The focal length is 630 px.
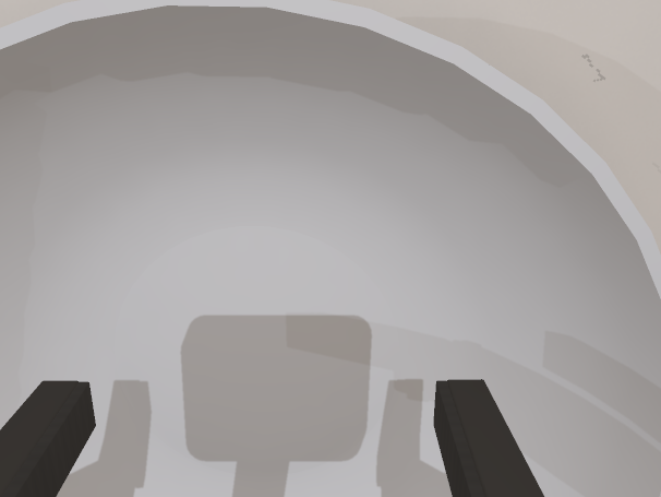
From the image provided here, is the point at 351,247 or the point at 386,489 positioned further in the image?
the point at 386,489

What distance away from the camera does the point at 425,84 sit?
118 millimetres

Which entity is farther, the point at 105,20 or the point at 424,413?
the point at 424,413

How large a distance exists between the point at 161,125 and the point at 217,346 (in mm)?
65

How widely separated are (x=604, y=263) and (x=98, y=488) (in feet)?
0.496

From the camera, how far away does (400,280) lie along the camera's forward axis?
6.57 inches

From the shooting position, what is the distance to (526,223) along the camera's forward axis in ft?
0.455

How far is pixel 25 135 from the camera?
130mm

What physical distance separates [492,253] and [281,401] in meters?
0.074

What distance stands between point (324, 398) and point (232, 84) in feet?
0.309

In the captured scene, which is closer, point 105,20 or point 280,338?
point 105,20

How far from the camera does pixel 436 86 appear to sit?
0.117 metres

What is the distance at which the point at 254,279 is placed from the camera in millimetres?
167

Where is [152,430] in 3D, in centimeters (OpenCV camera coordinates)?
(-5.2, 5.3, 18.4)

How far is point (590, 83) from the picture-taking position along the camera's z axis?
15.4cm

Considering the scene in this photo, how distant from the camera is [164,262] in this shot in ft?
0.542

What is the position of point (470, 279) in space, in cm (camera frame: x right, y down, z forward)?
(3.6, 0.8, 16.0)
